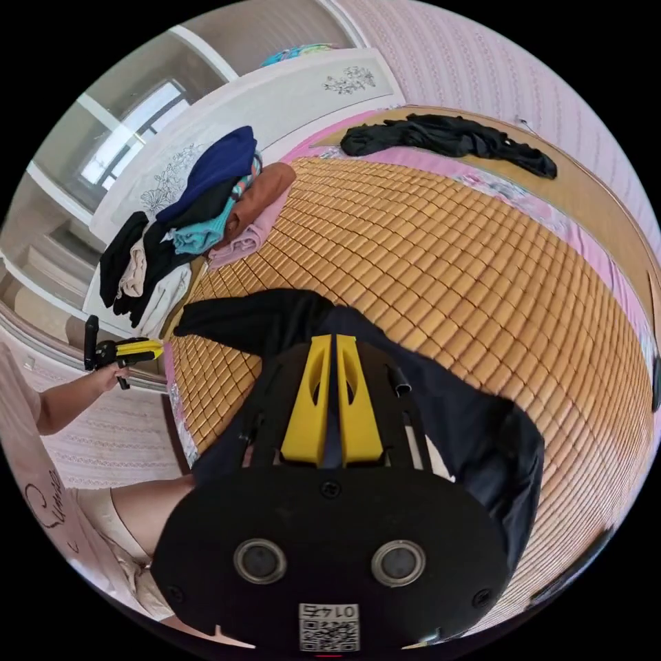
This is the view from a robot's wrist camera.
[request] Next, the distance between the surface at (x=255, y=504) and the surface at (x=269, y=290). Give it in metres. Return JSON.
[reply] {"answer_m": 0.420}
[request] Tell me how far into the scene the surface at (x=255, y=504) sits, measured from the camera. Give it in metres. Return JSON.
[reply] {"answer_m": 0.039}
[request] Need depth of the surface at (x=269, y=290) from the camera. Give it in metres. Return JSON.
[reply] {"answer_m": 0.416}
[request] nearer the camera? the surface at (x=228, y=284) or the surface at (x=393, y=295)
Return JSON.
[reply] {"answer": "surface at (x=393, y=295)"}
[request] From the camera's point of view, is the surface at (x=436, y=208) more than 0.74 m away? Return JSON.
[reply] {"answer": false}
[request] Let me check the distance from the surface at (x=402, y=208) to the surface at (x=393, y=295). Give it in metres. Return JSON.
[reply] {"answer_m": 0.239}
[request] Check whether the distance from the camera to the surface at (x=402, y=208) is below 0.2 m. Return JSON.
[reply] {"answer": false}
